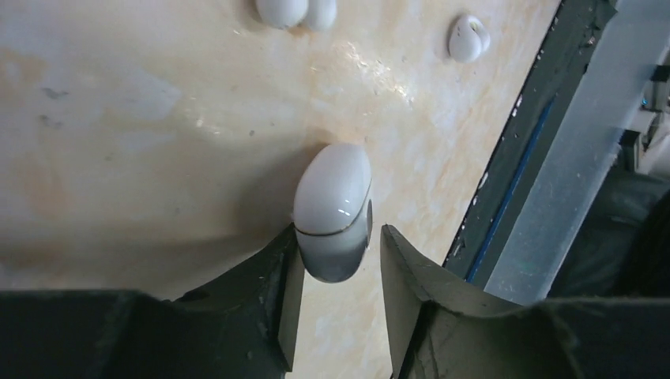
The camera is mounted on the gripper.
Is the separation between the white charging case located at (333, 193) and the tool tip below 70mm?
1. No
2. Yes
2
